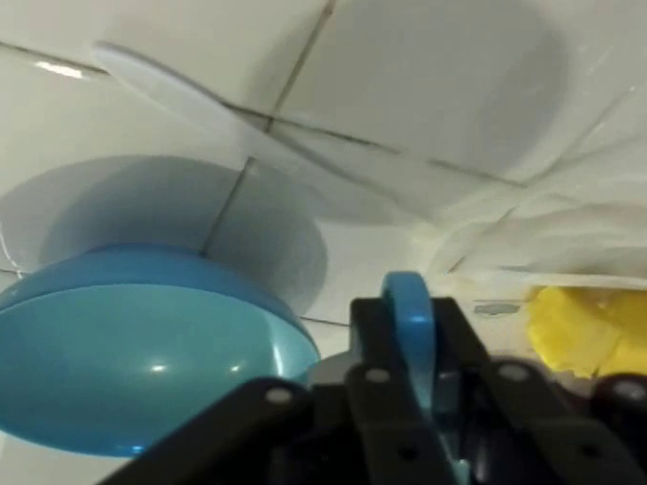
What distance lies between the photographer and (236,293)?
24.3 cm

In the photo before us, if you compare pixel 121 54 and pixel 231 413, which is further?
pixel 121 54

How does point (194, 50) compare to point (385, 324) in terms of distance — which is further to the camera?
point (194, 50)

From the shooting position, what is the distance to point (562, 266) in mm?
303

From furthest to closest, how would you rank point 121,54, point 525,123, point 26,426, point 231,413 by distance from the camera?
point 26,426 > point 525,123 > point 121,54 > point 231,413

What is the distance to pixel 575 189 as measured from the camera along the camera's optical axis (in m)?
0.286

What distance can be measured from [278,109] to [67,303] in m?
0.115

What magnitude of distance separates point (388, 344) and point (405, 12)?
0.372ft

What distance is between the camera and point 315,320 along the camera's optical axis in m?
0.340

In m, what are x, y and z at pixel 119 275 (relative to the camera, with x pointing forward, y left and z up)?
(0.228, 0.067, -0.011)

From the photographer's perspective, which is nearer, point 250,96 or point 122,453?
point 250,96

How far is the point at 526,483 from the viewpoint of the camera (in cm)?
10.6

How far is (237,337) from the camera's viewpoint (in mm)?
299

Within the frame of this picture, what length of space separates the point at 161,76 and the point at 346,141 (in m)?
0.069

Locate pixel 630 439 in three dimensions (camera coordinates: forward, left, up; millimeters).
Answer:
(117, -49, -32)

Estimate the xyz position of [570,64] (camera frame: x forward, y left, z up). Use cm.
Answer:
(23.7, -8.0, 5.8)

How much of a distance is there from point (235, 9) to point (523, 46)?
3.62 inches

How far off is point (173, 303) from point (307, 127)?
3.86 inches

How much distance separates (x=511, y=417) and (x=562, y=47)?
15.5 cm

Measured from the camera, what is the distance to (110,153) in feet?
0.787

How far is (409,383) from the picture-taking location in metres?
0.127

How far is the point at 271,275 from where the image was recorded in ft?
1.007

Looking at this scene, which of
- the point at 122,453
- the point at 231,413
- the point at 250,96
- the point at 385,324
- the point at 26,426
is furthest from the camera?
the point at 122,453
